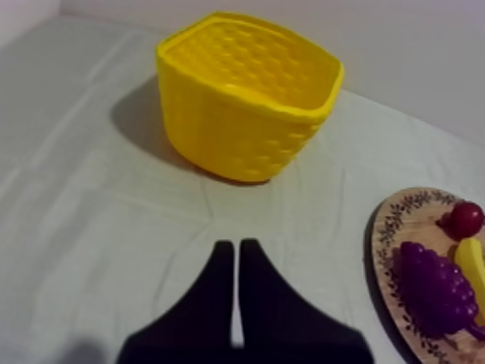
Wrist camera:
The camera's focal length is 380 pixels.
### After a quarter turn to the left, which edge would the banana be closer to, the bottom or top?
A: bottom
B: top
B

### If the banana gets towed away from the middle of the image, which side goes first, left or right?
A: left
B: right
B

